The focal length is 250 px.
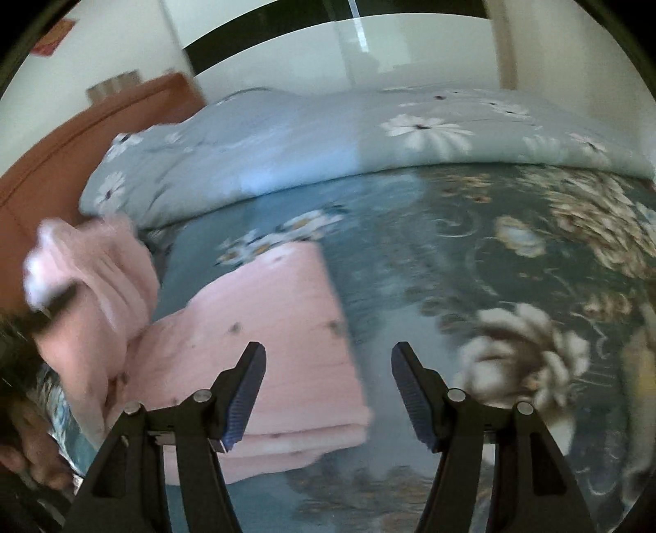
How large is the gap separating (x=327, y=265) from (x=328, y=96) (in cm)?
112.7

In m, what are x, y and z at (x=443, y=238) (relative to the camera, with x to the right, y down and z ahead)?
(0.149, -0.054, 0.294)

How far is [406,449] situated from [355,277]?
7.62 inches

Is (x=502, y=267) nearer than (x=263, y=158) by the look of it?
Yes

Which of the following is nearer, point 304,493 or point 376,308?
point 304,493

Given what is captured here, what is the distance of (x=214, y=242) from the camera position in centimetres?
44.9

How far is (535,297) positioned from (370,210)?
0.266 m

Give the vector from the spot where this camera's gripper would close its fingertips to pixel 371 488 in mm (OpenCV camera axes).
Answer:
(35, 126, 18)

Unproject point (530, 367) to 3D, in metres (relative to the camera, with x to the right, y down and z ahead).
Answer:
(0.186, 0.078, 0.163)

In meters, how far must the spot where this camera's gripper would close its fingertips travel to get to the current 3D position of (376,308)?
0.138

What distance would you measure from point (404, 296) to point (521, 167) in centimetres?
41.4

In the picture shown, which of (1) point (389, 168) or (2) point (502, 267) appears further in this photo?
(1) point (389, 168)

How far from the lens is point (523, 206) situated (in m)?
0.292

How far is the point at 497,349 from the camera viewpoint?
18.6 centimetres

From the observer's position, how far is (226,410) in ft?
0.227

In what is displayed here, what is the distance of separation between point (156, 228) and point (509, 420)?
79.3cm

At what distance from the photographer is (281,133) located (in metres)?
0.645

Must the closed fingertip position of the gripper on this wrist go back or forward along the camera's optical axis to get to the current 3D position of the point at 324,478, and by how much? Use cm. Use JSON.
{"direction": "forward", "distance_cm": 3.3}

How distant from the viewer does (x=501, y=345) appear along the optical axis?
0.187 meters

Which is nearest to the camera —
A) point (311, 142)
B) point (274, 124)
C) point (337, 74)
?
point (311, 142)

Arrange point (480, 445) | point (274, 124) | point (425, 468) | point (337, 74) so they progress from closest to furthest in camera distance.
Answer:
point (480, 445) < point (425, 468) < point (274, 124) < point (337, 74)

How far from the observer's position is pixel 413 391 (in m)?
0.084

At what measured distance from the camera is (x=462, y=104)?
0.568 m

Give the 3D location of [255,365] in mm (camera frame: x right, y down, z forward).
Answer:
(-29, 35, 99)

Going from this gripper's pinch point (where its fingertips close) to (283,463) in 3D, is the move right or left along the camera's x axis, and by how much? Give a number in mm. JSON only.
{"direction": "left", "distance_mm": 35}

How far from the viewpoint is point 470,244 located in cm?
27.5

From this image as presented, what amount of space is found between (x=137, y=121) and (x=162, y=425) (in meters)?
1.246
